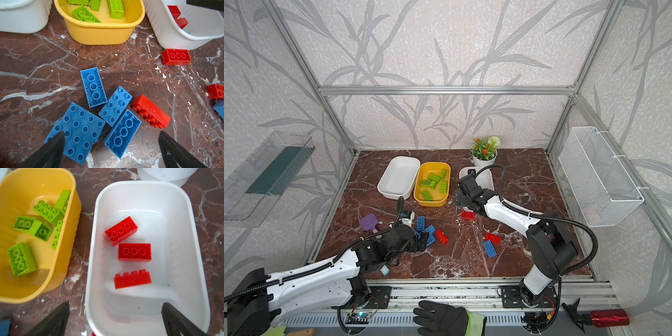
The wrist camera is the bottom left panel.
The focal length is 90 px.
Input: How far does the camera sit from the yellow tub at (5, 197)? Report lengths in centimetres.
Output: approx. 20.8 cm
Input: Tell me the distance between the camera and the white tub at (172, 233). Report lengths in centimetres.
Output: approx. 19.5 cm
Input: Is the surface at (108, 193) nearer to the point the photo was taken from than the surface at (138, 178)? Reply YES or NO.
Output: YES
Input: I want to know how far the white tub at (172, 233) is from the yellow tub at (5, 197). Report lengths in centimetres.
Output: approx. 36.2 cm
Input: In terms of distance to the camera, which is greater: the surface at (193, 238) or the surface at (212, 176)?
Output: the surface at (212, 176)
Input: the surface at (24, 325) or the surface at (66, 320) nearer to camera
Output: the surface at (66, 320)
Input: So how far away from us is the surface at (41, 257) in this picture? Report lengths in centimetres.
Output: approx. 22.2 cm
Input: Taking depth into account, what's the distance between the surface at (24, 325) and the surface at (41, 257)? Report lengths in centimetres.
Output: approx. 13.0 cm
